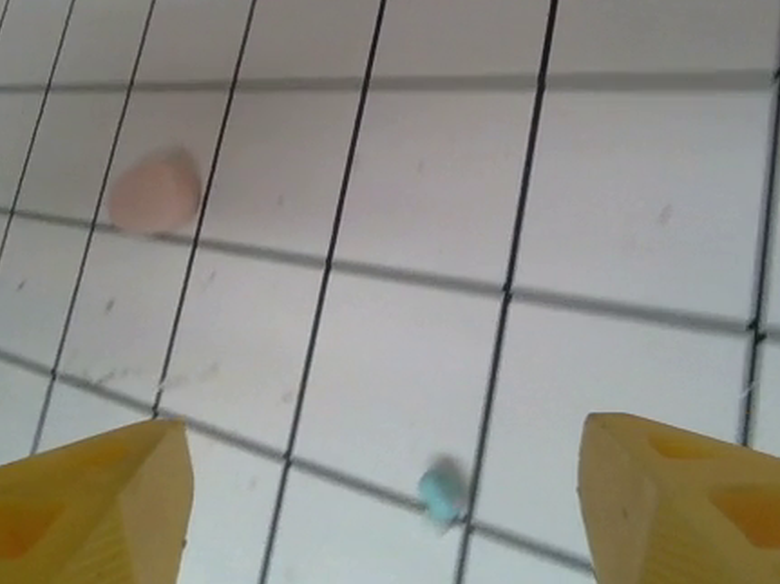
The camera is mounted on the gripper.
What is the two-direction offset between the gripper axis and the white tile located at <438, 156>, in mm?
right by 32 millimetres, down by 72 millimetres
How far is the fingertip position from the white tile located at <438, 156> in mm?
about 270 millimetres
